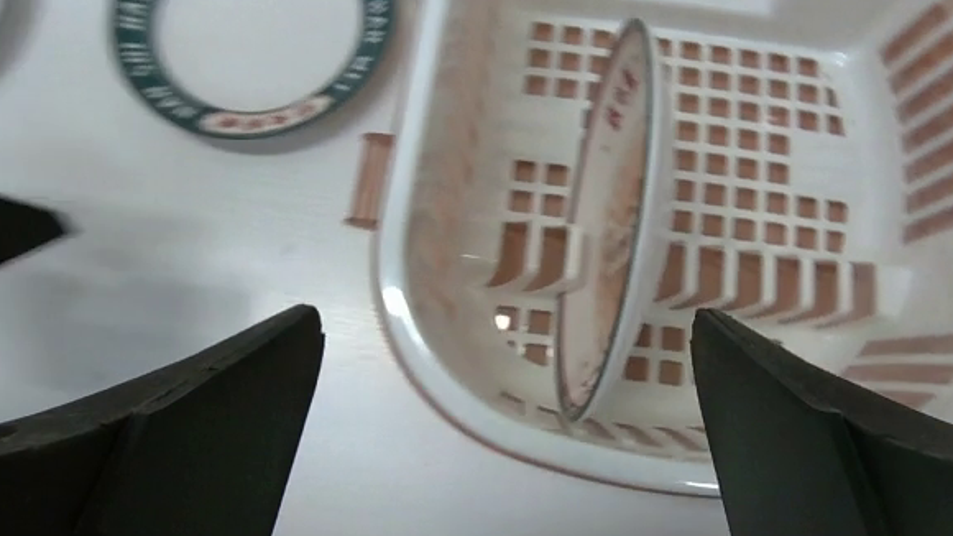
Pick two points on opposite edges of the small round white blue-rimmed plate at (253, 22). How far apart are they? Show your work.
Physical size ≈ 19.9 cm
Edge pixels: (110, 14), (395, 14)
Size in the image = 395 - 110 = 285 px
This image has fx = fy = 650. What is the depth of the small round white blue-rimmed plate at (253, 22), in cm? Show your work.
Depth = focal length · physical size / size in the image = 650 · 19.9 / 285 = 45.4 cm
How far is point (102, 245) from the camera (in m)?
0.43
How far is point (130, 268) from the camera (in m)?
0.43
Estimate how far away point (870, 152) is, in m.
0.45
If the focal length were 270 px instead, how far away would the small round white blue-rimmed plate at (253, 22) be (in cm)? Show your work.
Depth = focal length · physical size / size in the image = 270 · 19.9 / 285 = 18.9 cm
